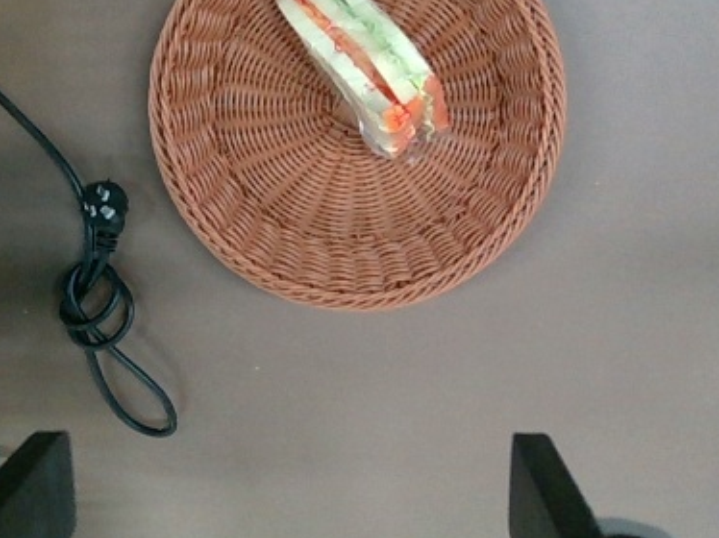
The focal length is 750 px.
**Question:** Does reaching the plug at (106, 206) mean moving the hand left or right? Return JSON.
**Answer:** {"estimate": "left"}

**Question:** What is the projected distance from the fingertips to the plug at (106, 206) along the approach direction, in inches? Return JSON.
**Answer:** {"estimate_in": 16.2}

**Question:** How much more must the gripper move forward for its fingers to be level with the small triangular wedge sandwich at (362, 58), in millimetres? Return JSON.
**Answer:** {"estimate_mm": 322}

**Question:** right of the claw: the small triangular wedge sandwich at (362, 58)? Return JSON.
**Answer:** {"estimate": true}

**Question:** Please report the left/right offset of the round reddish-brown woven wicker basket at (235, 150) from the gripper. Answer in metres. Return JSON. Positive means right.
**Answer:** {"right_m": -0.076}

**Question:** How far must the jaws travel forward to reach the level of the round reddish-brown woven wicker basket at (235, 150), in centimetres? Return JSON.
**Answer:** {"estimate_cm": 42.0}

